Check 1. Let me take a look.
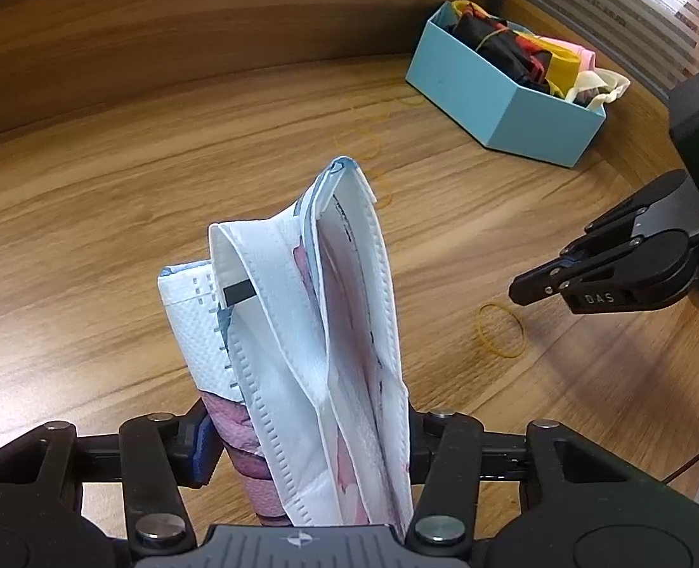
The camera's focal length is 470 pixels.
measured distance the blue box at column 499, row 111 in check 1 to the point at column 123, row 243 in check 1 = 15.3 in
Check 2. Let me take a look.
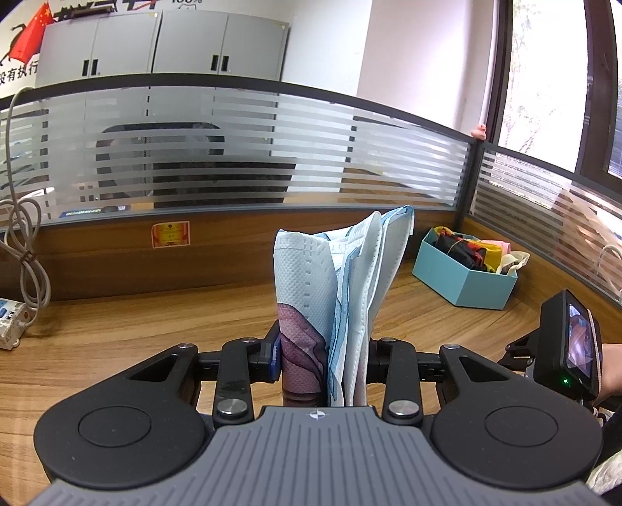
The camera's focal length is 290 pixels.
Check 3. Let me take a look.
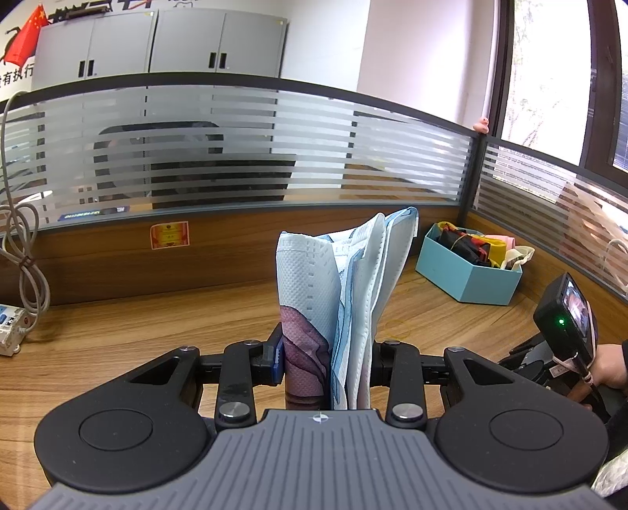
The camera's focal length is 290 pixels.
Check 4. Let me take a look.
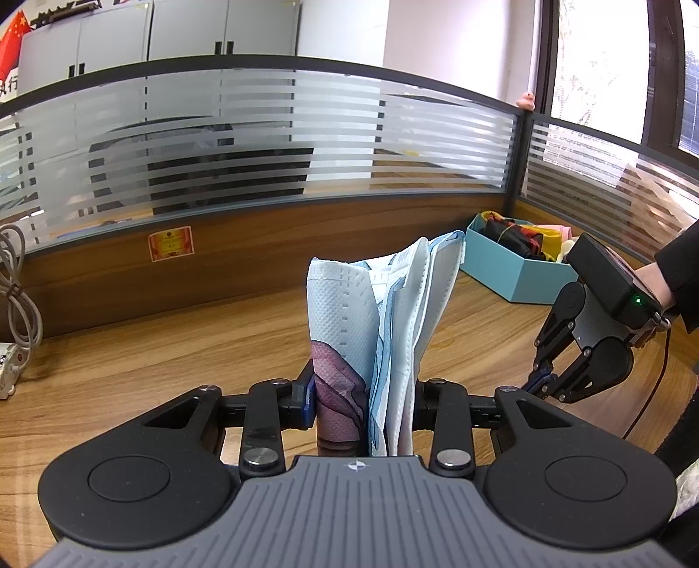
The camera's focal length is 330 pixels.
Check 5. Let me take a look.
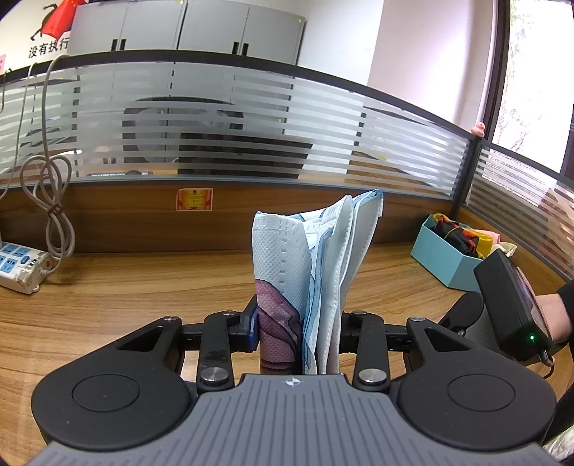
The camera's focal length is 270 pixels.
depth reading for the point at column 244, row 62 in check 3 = 66.0 in
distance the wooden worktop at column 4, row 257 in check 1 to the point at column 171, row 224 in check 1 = 4.9 in
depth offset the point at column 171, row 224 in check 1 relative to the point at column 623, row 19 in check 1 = -7.3 in
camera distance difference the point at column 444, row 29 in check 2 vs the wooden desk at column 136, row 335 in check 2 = 31.5 in
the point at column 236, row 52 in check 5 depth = 64.7 in
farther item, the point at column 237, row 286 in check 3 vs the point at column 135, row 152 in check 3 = The point at column 237, row 286 in check 3
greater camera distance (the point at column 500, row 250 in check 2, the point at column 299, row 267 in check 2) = The point at column 500, row 250 in check 2
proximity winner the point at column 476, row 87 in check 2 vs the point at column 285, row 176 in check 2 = The point at column 285, row 176 in check 2
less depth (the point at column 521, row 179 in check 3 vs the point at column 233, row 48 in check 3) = The point at column 521, row 179 in check 3
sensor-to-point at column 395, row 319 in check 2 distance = 19.2 in
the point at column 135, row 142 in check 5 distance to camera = 13.8 in
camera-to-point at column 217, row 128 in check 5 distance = 15.4 in
